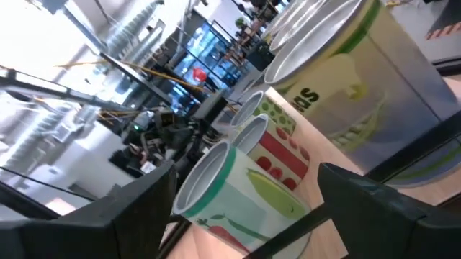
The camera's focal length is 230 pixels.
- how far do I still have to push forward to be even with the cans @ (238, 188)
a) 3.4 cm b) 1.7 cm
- a) 3.4 cm
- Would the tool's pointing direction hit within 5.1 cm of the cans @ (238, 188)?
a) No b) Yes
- b) Yes
